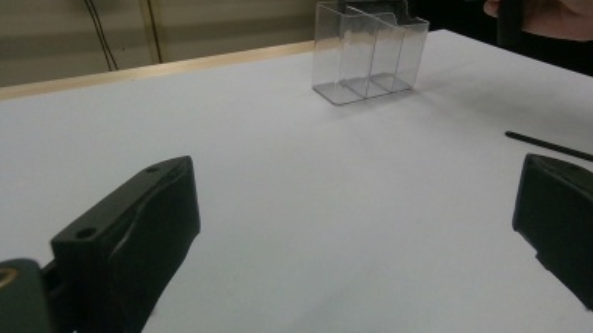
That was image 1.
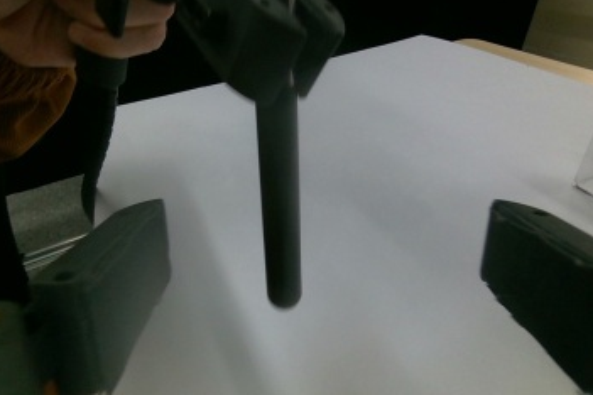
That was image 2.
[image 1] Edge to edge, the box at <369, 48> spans 13.2 cm.
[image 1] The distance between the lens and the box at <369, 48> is 36.5 cm.
